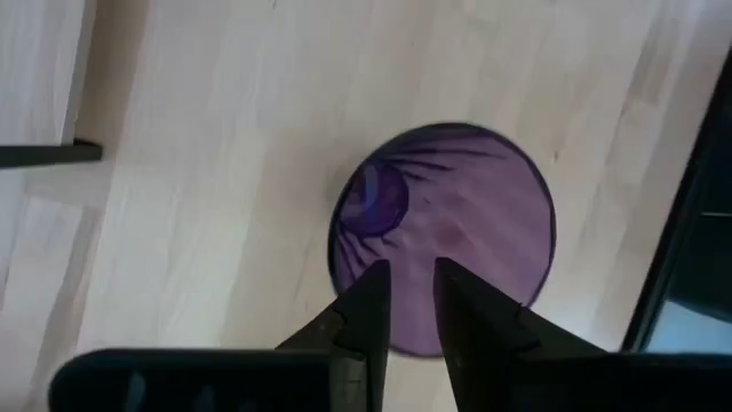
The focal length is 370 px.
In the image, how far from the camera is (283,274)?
28.6cm

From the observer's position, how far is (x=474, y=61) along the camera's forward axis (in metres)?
0.298

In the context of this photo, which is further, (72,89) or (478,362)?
(72,89)

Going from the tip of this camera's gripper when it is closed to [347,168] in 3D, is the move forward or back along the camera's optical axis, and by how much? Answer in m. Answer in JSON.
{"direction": "forward", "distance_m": 0.177}

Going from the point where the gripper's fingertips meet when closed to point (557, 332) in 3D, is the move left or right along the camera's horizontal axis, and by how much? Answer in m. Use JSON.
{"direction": "right", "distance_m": 0.022}

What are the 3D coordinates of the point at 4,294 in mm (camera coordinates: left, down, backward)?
(242, 56, -243)

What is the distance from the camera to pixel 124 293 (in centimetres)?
26.0

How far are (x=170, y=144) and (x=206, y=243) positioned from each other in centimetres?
7.3

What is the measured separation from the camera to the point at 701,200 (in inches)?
13.85

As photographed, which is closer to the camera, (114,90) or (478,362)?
(478,362)

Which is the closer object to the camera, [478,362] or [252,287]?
[478,362]

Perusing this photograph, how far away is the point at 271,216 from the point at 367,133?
0.097 meters

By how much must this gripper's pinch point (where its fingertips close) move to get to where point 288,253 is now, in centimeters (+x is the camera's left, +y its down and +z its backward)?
(7.2, 1.4, -17.5)

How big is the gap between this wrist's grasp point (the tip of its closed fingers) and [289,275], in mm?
195

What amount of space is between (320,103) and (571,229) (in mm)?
255

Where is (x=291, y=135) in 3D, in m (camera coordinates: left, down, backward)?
(0.058, -0.055, -0.273)

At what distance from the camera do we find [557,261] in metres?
0.347

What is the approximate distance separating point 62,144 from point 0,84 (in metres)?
0.037

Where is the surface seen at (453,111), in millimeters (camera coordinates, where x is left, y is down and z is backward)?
(-68, -80, -300)

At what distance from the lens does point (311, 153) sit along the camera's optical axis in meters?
0.278

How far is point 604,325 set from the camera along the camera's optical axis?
0.368 metres

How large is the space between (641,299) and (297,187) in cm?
35.6

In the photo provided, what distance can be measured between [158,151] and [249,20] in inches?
4.36

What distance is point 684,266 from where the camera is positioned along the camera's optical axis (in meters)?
0.359

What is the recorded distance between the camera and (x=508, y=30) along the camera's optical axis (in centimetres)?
30.2

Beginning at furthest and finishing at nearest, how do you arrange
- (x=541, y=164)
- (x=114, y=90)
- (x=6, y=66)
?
(x=541, y=164)
(x=114, y=90)
(x=6, y=66)

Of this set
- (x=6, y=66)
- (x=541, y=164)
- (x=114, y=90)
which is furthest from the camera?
(x=541, y=164)
